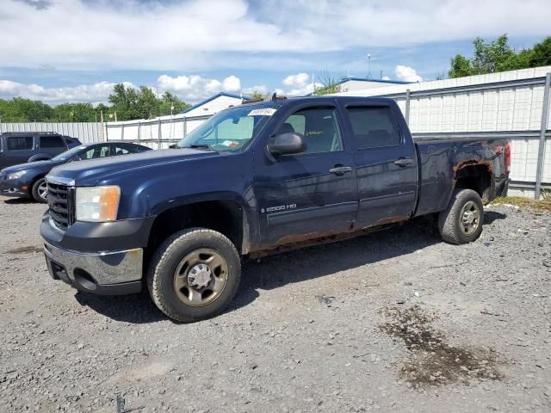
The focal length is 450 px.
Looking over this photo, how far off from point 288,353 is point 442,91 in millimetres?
8454

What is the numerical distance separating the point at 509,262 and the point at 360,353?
294cm

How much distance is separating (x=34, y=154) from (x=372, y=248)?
40.9ft

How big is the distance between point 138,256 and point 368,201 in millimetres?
2454

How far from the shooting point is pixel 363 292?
15.0ft

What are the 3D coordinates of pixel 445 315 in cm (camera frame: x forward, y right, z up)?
(402, 151, -97)

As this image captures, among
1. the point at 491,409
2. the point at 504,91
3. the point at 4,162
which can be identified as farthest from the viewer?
the point at 4,162

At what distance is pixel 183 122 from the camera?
724 inches

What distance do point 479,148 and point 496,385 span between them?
386 centimetres

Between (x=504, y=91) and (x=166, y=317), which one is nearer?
(x=166, y=317)

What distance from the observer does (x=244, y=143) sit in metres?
4.26

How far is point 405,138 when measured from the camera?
5.27 metres

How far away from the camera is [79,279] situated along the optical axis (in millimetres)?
3660

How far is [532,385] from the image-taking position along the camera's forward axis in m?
2.91

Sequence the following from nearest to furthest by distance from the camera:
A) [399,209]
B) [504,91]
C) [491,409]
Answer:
[491,409] < [399,209] < [504,91]

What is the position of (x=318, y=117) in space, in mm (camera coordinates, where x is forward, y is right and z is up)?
(4703, 444, 928)

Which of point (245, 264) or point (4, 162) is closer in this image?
point (245, 264)

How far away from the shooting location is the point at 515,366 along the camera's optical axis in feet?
10.3

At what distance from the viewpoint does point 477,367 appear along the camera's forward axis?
10.3 feet

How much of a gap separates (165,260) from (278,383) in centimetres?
133

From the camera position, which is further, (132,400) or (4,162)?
(4,162)

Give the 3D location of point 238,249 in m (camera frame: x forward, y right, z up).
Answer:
(4.30, -0.35, -0.41)

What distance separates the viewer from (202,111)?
3509cm
